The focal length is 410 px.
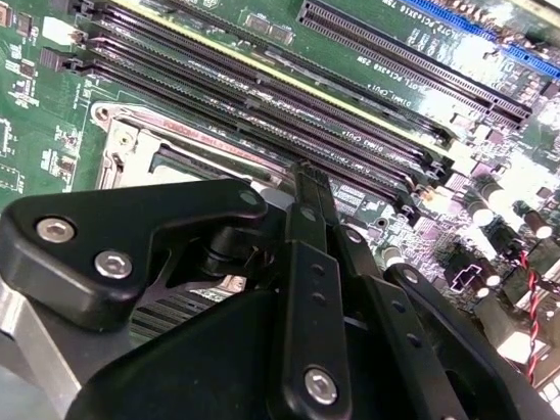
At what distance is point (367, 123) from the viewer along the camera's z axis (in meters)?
0.157

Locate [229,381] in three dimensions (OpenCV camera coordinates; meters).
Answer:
(-0.008, 0.028, 0.065)

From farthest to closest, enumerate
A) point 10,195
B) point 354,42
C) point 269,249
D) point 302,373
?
point 10,195 → point 354,42 → point 269,249 → point 302,373

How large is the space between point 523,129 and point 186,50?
0.429 ft

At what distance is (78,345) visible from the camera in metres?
0.068

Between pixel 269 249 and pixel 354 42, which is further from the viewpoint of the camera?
pixel 354 42

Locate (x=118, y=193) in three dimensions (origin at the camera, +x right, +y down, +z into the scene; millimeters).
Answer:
(-36, -4, 90)

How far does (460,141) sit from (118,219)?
12.0 centimetres

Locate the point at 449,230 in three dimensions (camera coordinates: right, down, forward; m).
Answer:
(0.075, 0.009, 0.179)

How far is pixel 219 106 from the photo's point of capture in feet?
0.516

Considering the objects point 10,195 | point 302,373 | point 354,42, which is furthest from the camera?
point 10,195

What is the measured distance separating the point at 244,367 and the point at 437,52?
0.129 m

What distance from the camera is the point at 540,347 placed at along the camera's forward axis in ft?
0.557

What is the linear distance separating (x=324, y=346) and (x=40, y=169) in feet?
0.532

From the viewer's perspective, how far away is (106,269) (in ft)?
0.231

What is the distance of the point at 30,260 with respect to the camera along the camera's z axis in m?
0.067

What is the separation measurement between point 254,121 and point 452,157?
74mm

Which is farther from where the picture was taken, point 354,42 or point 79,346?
point 354,42

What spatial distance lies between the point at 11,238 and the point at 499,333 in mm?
184

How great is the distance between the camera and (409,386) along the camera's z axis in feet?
0.240

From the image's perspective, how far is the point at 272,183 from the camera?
6.73 inches

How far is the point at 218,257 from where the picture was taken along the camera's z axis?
11.0cm

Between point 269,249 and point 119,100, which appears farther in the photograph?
point 119,100
